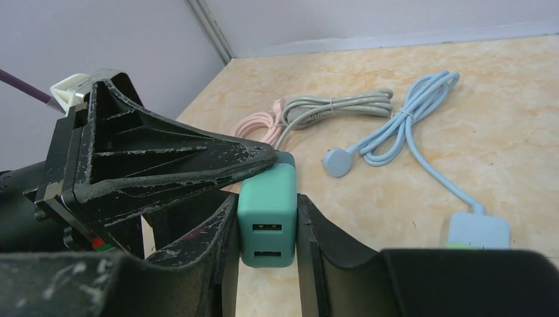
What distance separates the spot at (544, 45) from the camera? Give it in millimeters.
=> 389 millimeters
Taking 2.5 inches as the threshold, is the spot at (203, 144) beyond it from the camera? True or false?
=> true
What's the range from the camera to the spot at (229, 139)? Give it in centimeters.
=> 14.4 centimeters
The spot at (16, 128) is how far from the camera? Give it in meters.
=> 0.508 meters
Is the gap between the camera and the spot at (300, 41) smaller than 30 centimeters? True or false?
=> false
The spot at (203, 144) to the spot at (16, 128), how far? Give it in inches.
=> 22.5 inches
